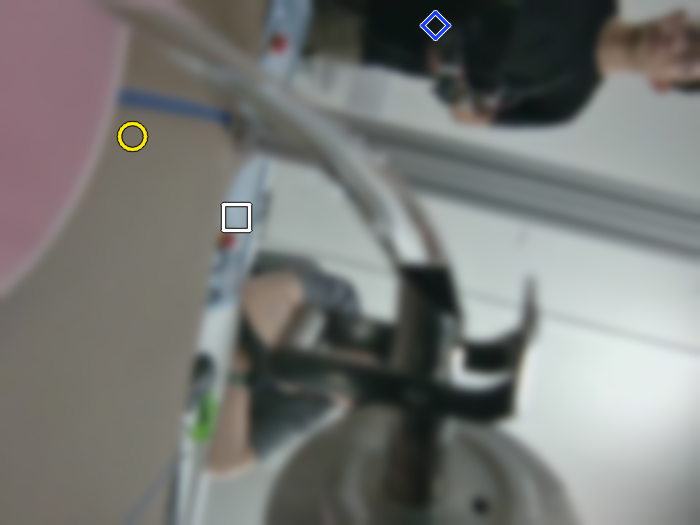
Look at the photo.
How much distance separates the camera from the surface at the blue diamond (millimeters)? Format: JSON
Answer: {"estimate_mm": 1403}
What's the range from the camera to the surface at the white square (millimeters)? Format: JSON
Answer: {"estimate_mm": 962}
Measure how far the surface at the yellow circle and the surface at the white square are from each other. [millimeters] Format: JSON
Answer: {"estimate_mm": 599}
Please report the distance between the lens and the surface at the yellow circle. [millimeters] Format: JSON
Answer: {"estimate_mm": 365}
